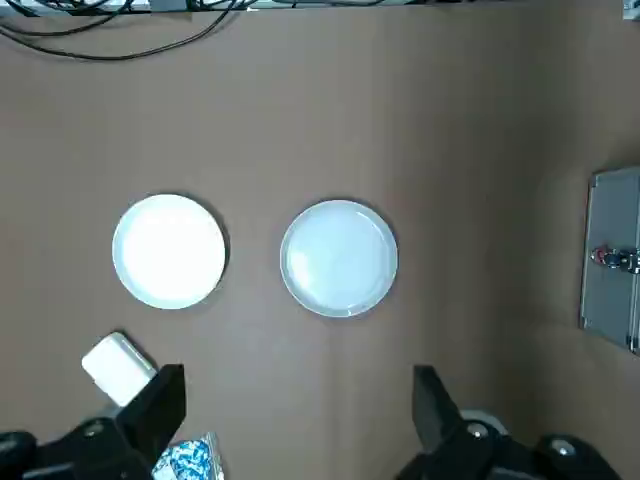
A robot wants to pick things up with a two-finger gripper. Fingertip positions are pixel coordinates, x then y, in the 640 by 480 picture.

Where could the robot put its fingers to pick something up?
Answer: [[275, 264], [310, 261]]

